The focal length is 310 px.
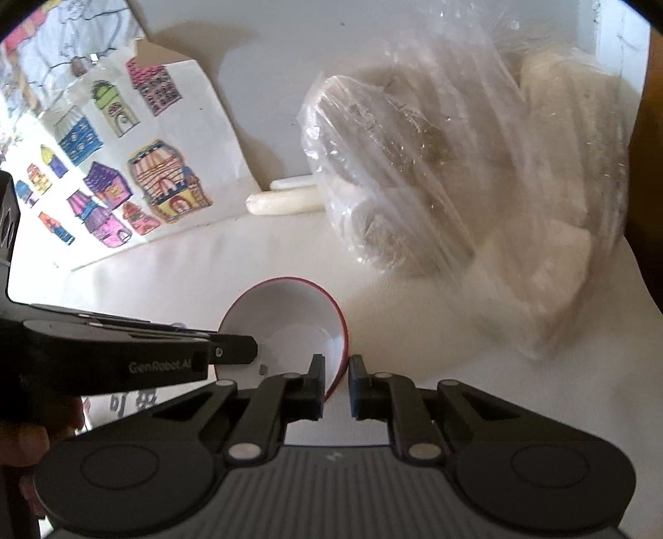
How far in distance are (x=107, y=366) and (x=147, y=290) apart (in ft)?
0.89

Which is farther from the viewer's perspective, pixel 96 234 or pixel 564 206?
pixel 96 234

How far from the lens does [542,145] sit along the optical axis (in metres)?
0.10

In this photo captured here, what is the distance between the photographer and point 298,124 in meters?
0.24

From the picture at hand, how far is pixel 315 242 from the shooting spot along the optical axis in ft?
0.86

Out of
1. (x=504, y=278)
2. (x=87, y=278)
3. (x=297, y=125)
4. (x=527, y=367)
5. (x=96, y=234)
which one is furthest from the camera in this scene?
(x=87, y=278)

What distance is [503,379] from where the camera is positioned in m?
0.17

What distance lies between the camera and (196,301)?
0.894ft

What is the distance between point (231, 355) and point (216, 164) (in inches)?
7.65

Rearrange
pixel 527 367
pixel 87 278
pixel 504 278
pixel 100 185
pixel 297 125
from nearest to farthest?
pixel 504 278 < pixel 527 367 < pixel 297 125 < pixel 100 185 < pixel 87 278

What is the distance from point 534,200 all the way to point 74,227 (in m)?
0.51

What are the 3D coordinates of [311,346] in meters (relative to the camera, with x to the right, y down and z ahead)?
(-0.014, 0.034, 0.173)

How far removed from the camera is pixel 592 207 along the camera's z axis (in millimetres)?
103

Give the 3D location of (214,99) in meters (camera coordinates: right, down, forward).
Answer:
(-0.101, -0.157, 0.208)

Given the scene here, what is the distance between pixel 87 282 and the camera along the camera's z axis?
0.36 meters

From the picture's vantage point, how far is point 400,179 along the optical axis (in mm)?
158

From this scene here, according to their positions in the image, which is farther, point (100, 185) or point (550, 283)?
point (100, 185)

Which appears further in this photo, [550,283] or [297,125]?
[297,125]

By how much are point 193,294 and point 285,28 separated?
249 mm

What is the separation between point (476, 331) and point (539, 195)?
107 millimetres

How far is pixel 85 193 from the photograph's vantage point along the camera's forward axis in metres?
0.27

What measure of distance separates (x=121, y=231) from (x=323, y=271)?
0.30 metres

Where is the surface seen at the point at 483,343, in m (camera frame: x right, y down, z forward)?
(0.096, 0.036, 0.181)
